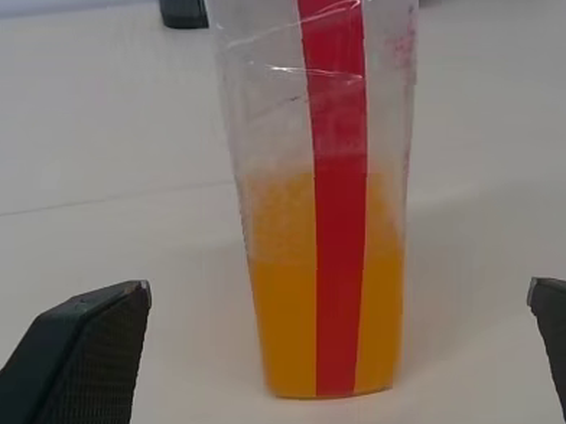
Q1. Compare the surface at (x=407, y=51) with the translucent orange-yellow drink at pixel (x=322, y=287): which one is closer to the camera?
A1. It looks like the surface at (x=407, y=51) is nearer.

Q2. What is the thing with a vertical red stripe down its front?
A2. It is a clear container that is partly orange inside.

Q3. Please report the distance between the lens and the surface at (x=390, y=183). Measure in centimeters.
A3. Around 13.8 cm.

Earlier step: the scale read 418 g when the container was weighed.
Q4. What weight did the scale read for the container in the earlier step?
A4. 418 g

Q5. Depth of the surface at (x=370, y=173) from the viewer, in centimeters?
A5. It's 13.6 cm away.

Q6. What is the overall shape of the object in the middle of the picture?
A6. It is tall and upright, narrowing slightly toward the bottom.

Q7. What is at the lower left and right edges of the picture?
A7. Dark gripper fingers

